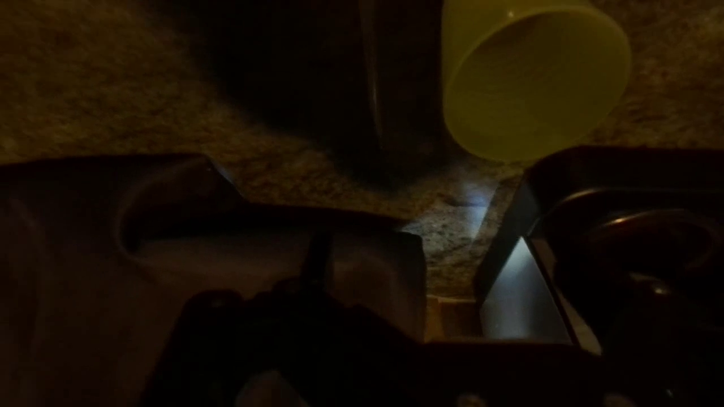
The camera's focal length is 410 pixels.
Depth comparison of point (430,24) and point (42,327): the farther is point (42,327).
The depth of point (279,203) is 0.361 metres.
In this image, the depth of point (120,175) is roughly 0.303 metres.
